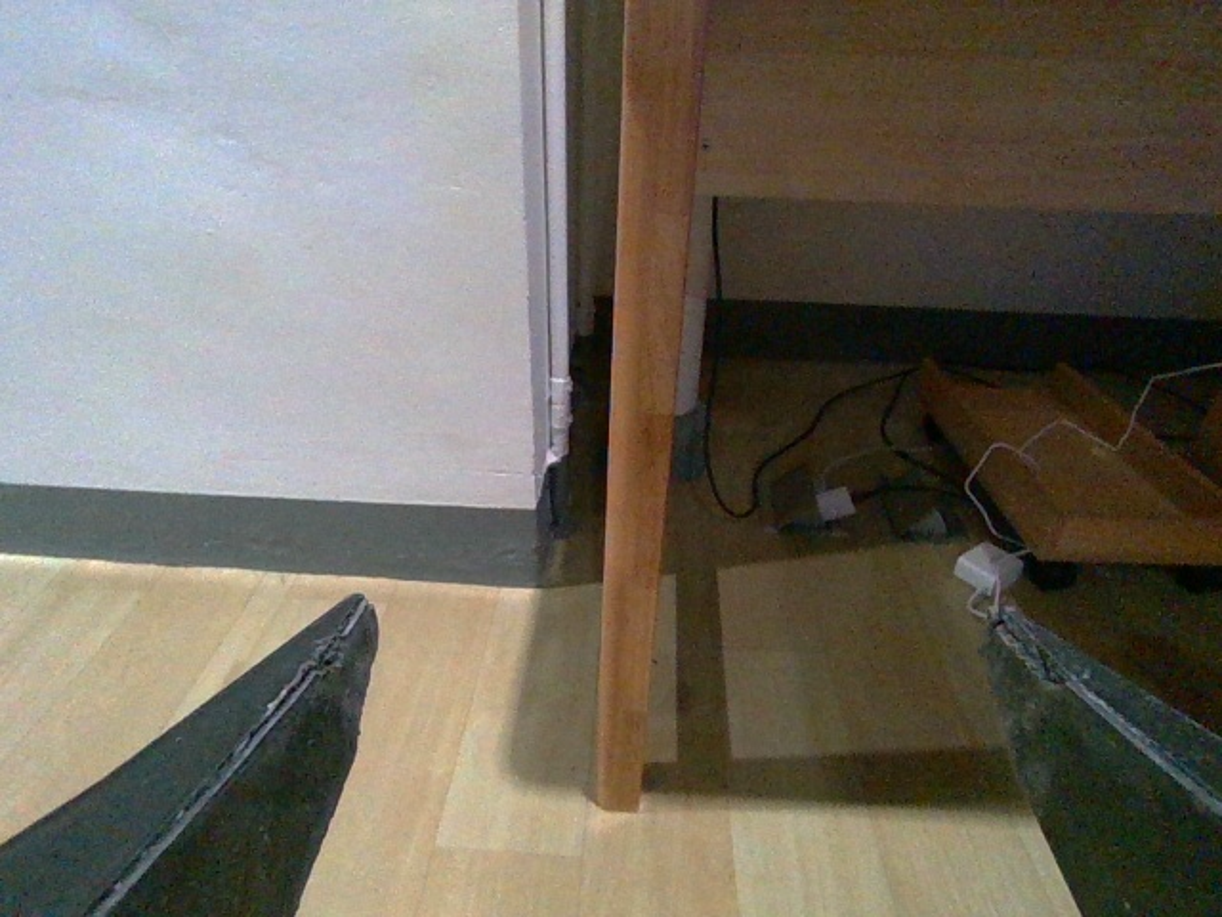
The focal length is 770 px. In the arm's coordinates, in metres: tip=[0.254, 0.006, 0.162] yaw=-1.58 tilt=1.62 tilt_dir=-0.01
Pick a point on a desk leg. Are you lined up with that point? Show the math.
Desk leg: pixel (640, 383)
Where the gripper would land, going straight down: below the picture
Offset right in the picture ≈ 0.011 m
Offset up in the picture ≈ 0.317 m
Picture right, in the arm's axes = (cos(yaw), sin(yaw)) = (cos(-1.58), sin(-1.58)) = (-0.009, -1.000)
Picture up, in the arm's axes = (-sin(yaw), cos(yaw)) = (1.000, -0.009)
Move = offset right * picture right + offset up * picture up = 0.011 * (-0.009, -1.000) + 0.317 * (1.000, -0.009) = (0.317, -0.014) m
New position = tip + move = (0.254, 0.006) + (0.317, -0.014) = (0.571, -0.008) m
Distance to move = sqrt(0.317^2 + (-0.014)^2) = 0.317 m
Lined up (within 0.02 m)? 0.317 >= 0.02, so no
